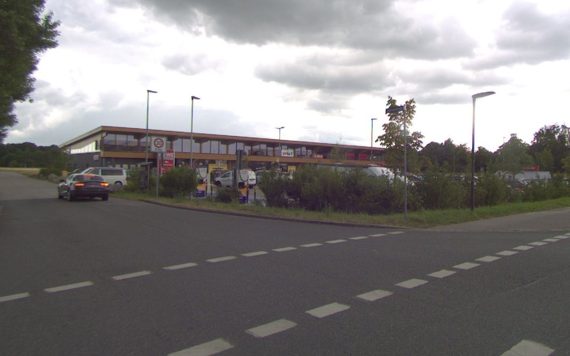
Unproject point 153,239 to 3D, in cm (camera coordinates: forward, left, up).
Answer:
(930, 289, -131)

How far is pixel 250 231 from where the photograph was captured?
404 inches

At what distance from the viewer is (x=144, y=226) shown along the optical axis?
1151 cm

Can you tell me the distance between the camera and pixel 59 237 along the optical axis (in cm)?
992

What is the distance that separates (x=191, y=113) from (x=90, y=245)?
19098mm

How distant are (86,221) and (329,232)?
763 cm

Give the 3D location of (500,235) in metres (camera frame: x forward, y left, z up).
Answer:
(9.08, -4.99, -1.28)

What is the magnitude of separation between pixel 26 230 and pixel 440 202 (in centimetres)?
1400

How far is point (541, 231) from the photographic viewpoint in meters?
9.68

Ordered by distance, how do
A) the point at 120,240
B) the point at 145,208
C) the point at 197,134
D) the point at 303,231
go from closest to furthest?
1. the point at 120,240
2. the point at 303,231
3. the point at 145,208
4. the point at 197,134

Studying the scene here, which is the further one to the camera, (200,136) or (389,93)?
(200,136)

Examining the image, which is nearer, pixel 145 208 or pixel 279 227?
pixel 279 227

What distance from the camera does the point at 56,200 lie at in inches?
869

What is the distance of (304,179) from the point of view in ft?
67.0

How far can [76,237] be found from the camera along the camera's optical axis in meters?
9.98

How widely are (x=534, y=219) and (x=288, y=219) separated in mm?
7719

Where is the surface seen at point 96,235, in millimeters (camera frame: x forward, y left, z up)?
(10069, 4467, -1314)

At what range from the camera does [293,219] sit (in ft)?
43.8

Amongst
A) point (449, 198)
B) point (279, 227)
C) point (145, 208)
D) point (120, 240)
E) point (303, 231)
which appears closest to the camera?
point (120, 240)

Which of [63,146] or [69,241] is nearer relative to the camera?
[69,241]

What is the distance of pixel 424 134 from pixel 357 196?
4116mm

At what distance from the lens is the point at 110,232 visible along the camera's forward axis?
10623mm

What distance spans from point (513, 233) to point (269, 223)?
658cm
